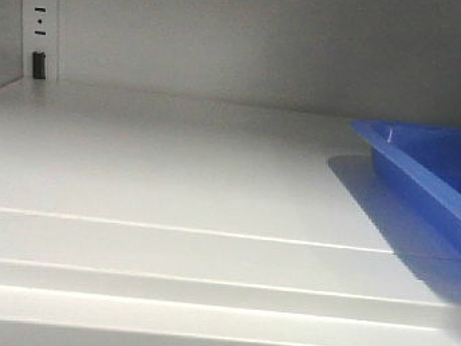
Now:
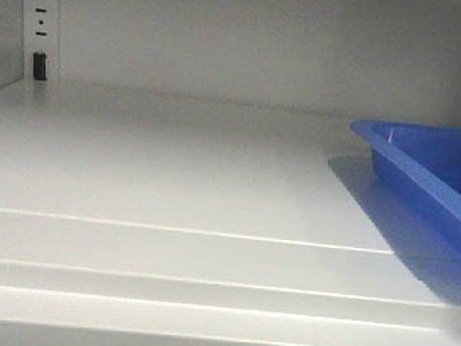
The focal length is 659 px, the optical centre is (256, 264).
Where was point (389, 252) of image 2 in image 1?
[389, 252]
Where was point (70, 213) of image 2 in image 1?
[70, 213]
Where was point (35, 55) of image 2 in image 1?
[34, 54]
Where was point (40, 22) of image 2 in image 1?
[39, 21]
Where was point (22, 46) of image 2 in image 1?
[21, 45]
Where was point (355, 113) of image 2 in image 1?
[355, 112]
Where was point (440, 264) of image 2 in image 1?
[441, 264]
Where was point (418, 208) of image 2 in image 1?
[419, 207]
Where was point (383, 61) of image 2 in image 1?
[383, 60]
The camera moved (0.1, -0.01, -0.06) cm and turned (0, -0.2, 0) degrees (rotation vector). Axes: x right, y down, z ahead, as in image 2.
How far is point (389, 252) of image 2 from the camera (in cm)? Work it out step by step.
In image 1: (389, 252)
Lens distortion: small
With the camera's turn undone = (389, 252) rotated by (0, 0.2, 0) degrees = (391, 252)
Parallax in x = 391 − 389 = 2 px, too small to triangulate
Depth by eye ≈ 30.9 cm
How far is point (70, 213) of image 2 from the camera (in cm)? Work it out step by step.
In image 1: (70, 213)
Lens distortion: small
With the camera's turn undone = (70, 213) rotated by (0, 0.2, 0) degrees = (72, 213)
Parallax in x = 72 − 70 = 2 px, too small to triangulate
Depth by eye ≈ 30.9 cm
